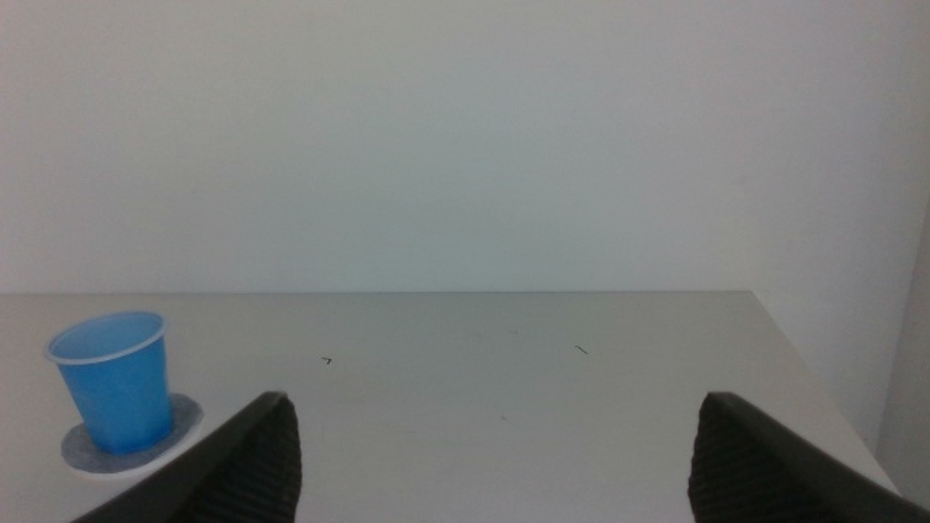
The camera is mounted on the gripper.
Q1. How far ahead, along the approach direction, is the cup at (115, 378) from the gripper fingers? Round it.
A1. 25 centimetres ahead.

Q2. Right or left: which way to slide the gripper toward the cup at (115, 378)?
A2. Left, no doubt.

